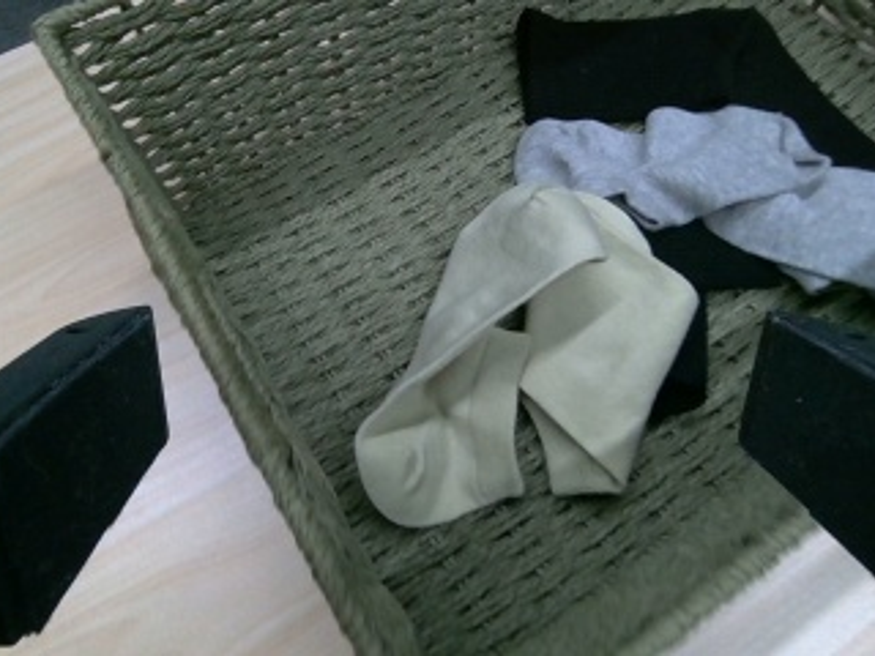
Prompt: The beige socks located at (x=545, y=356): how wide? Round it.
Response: 10 cm

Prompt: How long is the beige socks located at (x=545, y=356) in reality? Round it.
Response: 15 cm

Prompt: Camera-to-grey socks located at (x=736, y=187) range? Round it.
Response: 27 cm

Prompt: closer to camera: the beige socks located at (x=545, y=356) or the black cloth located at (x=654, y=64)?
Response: The beige socks

